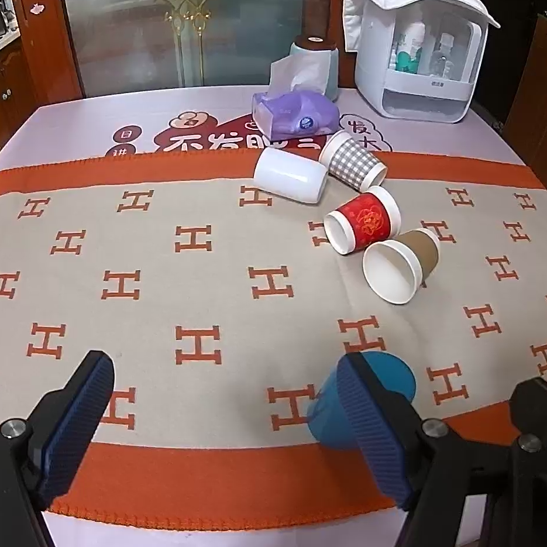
Considering only the white plastic cup at (x=296, y=178) and the blue cup at (x=329, y=423), is the blue cup at (x=329, y=423) in the background or the foreground?
=> the foreground
After mirroring the image top-to-bottom, which would appear higher, the white plastic cup at (x=296, y=178) or the blue cup at (x=329, y=423)?
=> the blue cup
